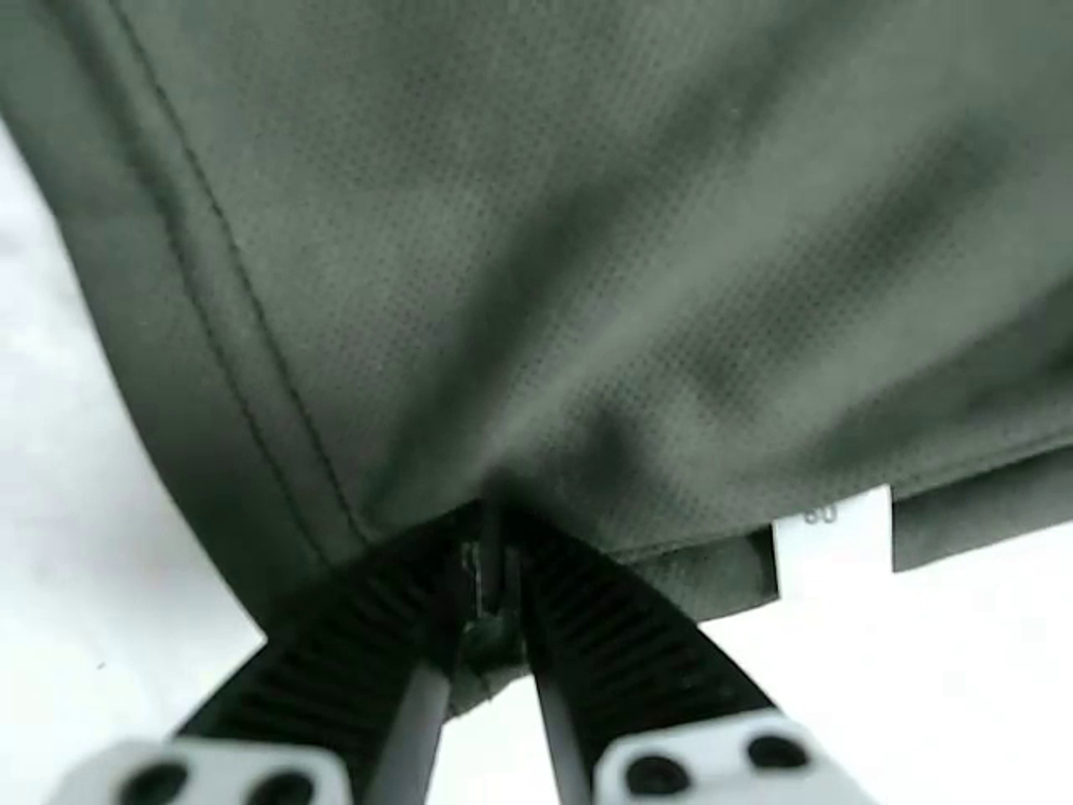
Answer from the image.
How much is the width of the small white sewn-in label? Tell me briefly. 1.9 cm wide.
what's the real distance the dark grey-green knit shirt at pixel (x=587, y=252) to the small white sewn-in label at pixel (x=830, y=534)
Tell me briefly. Close to 6.3 cm.
